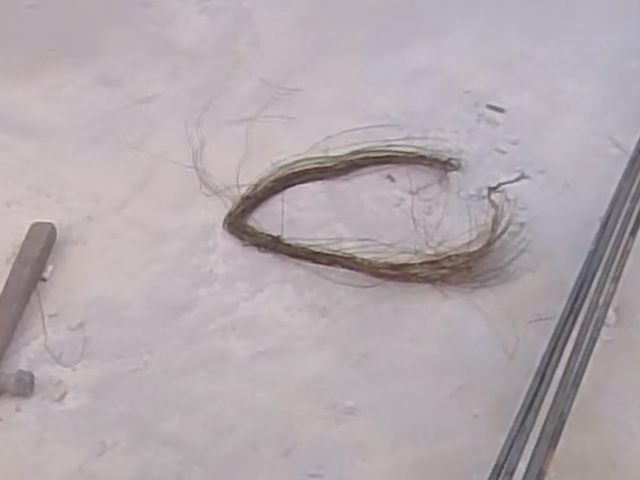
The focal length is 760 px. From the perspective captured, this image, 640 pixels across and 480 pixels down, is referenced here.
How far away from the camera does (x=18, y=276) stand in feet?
3.389

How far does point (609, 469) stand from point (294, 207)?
596 mm

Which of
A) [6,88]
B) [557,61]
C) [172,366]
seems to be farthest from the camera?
[557,61]

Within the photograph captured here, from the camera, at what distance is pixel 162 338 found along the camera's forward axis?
1.013 m

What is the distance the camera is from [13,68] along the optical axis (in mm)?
1543

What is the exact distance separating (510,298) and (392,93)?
759mm

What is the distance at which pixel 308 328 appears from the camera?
1036 millimetres

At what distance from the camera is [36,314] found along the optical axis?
988mm

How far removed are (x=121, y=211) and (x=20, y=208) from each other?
0.502 feet

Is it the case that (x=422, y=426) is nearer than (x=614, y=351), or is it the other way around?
(x=422, y=426)

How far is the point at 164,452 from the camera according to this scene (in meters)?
0.878

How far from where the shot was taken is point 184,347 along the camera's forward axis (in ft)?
3.285

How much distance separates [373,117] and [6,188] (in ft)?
2.808

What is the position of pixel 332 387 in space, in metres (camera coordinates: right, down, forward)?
(0.015, 0.188, 0.963)

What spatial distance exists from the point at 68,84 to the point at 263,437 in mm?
943

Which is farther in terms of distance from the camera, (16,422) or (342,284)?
(342,284)

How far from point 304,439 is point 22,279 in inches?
17.84

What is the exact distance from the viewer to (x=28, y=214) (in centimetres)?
113.4

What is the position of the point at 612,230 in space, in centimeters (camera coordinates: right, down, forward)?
(39.4, -1.2, 104.8)

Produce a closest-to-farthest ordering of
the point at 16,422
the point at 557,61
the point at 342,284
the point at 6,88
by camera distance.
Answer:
the point at 16,422 < the point at 342,284 < the point at 6,88 < the point at 557,61

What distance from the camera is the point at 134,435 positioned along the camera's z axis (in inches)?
35.15

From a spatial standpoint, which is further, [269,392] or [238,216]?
[238,216]

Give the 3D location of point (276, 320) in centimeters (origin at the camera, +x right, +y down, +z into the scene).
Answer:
(-6.1, 11.3, 105.0)
